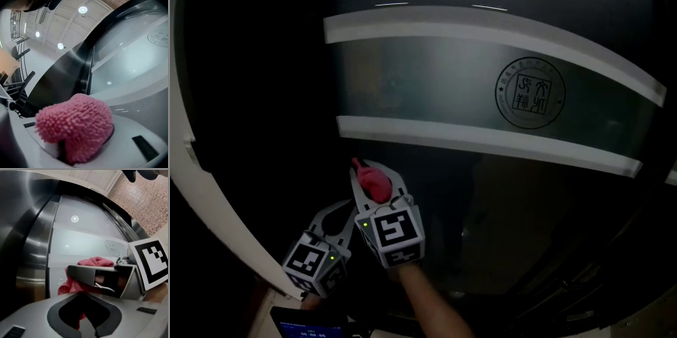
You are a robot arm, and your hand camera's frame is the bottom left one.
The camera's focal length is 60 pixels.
Report the depth value at point (101, 211). Give it in centimetres. -> about 88.4 centimeters
camera distance: point (64, 248) less than point (84, 276)? (yes/no) -> no
Not the pixel distance, the real one: how far is point (117, 234) from point (112, 245), in centimetres? -> about 24.8 centimeters
